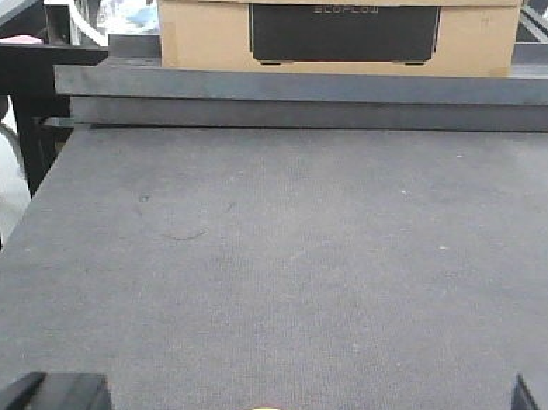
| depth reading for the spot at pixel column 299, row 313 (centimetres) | 58 |
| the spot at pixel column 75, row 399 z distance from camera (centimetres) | 10 |
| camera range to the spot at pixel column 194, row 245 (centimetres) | 68 |
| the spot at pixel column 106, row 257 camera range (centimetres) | 66 |
